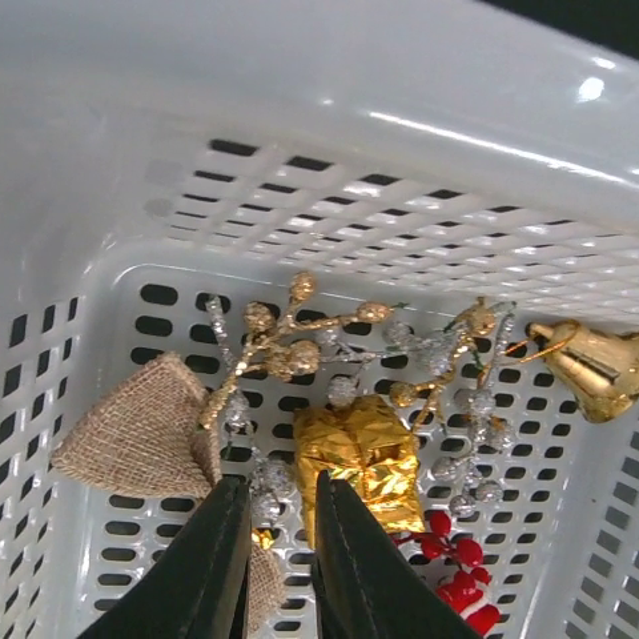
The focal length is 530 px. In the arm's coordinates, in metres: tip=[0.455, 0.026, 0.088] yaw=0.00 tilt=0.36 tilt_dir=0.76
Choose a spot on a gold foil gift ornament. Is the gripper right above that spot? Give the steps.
Gold foil gift ornament: pixel (358, 442)
Where the gripper would land: (235, 401)
Gap right in the picture: about 0.032 m
Gap up in the picture: about -0.011 m
Picture right, in the arm's axes = (cos(yaw), sin(yaw)) = (cos(0.00), sin(0.00)) = (1.000, 0.000)
Picture up, in the arm's axes = (-sin(yaw), cos(yaw)) = (0.000, 1.000)
Move = gap right * picture right + gap up * picture up = 0.032 * (1.000, 0.000) + (-0.011) * (0.000, 1.000) = (0.032, -0.011) m
New position = tip + move = (0.455, 0.026) + (0.032, -0.011) = (0.487, 0.015) m
Distance to move = sqrt(0.032^2 + (-0.011)^2) = 0.034 m
Lined up (within 0.02 m)? 0.034 >= 0.02, so no
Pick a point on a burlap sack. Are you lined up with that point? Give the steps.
Burlap sack: pixel (140, 445)
Where the gripper would land: (235, 401)
Gap right in the picture: about -0.027 m
Gap up in the picture: about -0.008 m
Picture right, in the arm's axes = (cos(yaw), sin(yaw)) = (cos(0.00), sin(0.00)) = (1.000, 0.000)
Picture up, in the arm's axes = (-sin(yaw), cos(yaw)) = (0.000, 1.000)
Move = gap right * picture right + gap up * picture up = -0.027 * (1.000, 0.000) + (-0.008) * (0.000, 1.000) = (-0.027, -0.008) m
New position = tip + move = (0.455, 0.026) + (-0.027, -0.008) = (0.428, 0.018) m
Distance to move = sqrt((-0.027)^2 + (-0.008)^2) = 0.028 m
Lined up (within 0.02 m)? 0.028 >= 0.02, so no
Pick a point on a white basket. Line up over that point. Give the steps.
White basket: pixel (9, 313)
Where the gripper would land: (235, 401)
Gap right in the picture: about -0.048 m
Gap up in the picture: about 0.034 m
Picture right, in the arm's axes = (cos(yaw), sin(yaw)) = (cos(0.00), sin(0.00)) = (1.000, 0.000)
Picture up, in the arm's axes = (-sin(yaw), cos(yaw)) = (0.000, 1.000)
Move = gap right * picture right + gap up * picture up = -0.048 * (1.000, 0.000) + 0.034 * (0.000, 1.000) = (-0.048, 0.034) m
New position = tip + move = (0.455, 0.026) + (-0.048, 0.034) = (0.407, 0.060) m
Distance to move = sqrt((-0.048)^2 + 0.034^2) = 0.059 m
Lined up already (within 0.02 m)? 0.059 >= 0.02, so no
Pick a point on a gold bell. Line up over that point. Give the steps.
Gold bell: pixel (607, 369)
Where the gripper would land: (235, 401)
Gap right in the picture: about 0.122 m
Gap up in the picture: about 0.002 m
Picture right, in the arm's axes = (cos(yaw), sin(yaw)) = (cos(0.00), sin(0.00)) = (1.000, 0.000)
Picture up, in the arm's axes = (-sin(yaw), cos(yaw)) = (0.000, 1.000)
Move = gap right * picture right + gap up * picture up = 0.122 * (1.000, 0.000) + 0.002 * (0.000, 1.000) = (0.122, 0.002) m
New position = tip + move = (0.455, 0.026) + (0.122, 0.002) = (0.577, 0.028) m
Distance to move = sqrt(0.122^2 + 0.002^2) = 0.122 m
Lined up already (within 0.02 m)? 0.122 >= 0.02, so no
